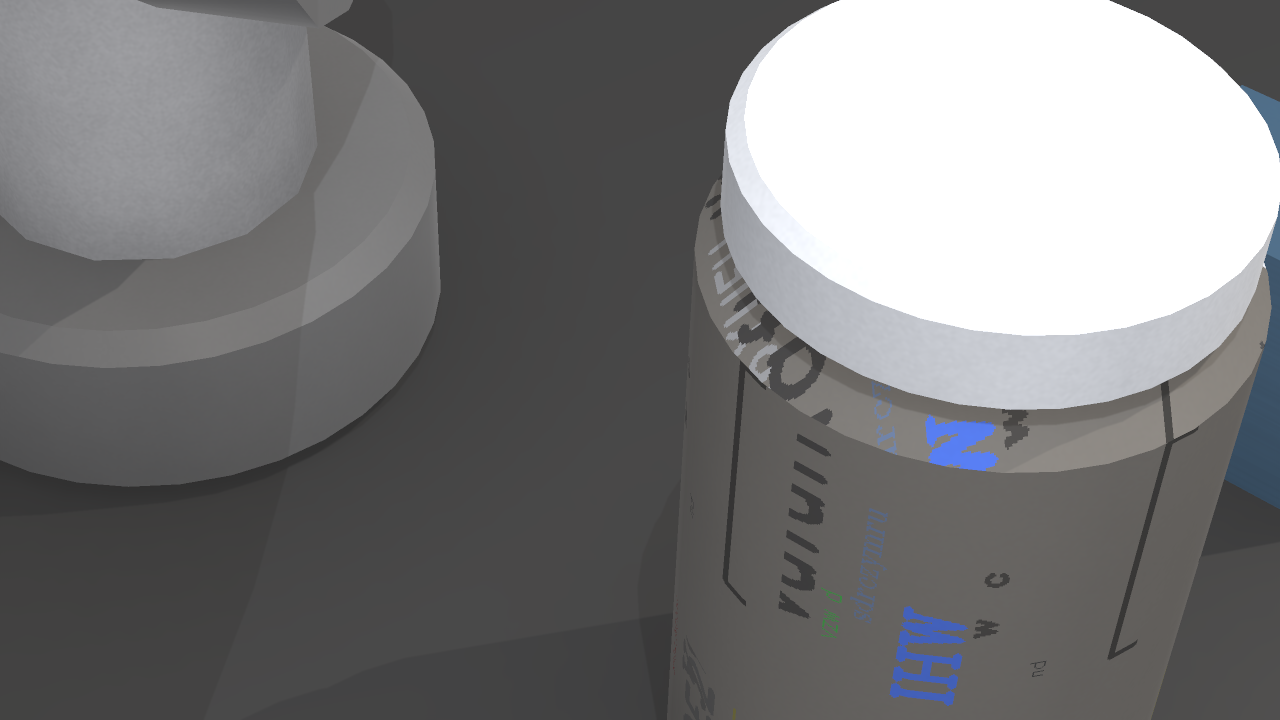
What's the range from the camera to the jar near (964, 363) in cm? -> 24.2 cm
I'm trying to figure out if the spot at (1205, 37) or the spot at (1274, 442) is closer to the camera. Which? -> the spot at (1274, 442)
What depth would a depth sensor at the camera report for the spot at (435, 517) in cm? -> 37.4 cm
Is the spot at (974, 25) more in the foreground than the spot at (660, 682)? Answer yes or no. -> yes
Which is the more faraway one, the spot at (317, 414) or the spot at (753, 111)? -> the spot at (317, 414)
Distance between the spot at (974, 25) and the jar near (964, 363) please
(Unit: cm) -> 5.0 cm
